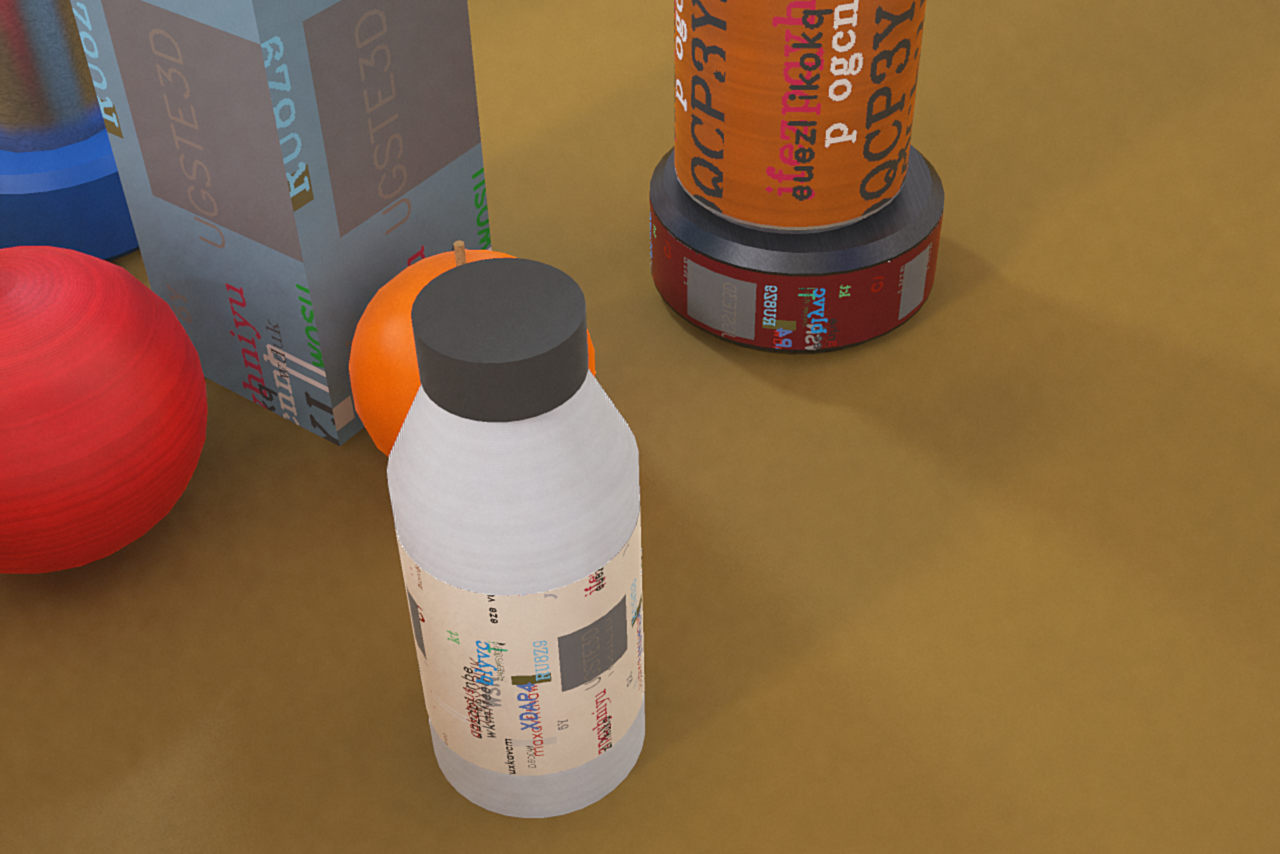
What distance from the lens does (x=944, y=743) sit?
33.7cm

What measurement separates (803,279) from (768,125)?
44 millimetres

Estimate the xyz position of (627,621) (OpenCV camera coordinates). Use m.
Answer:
(-0.002, 0.038, 0.302)

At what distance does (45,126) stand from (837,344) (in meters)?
0.24

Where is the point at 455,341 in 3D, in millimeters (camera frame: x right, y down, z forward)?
(-31, -14, 258)

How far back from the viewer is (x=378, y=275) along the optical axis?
398 mm

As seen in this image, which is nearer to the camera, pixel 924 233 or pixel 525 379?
pixel 525 379

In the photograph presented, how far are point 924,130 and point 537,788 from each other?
30.0 centimetres

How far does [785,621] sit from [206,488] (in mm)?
155

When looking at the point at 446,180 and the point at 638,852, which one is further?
the point at 446,180

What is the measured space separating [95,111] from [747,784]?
28.8 centimetres

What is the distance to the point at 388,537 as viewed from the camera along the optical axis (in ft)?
1.27

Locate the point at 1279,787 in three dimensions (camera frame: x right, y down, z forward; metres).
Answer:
(0.135, 0.076, 0.327)

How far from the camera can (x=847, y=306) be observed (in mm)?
424

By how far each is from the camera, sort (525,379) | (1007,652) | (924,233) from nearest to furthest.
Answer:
(525,379) → (1007,652) → (924,233)

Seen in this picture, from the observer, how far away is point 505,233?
48.7 centimetres

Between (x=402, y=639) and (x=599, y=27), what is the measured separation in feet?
1.01

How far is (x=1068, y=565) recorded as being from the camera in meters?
0.38

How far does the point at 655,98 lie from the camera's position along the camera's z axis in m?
0.55

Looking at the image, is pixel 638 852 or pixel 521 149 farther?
pixel 521 149

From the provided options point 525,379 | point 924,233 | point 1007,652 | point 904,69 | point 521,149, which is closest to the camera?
point 525,379

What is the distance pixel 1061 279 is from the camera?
46.4cm

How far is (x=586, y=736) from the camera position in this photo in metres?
0.31
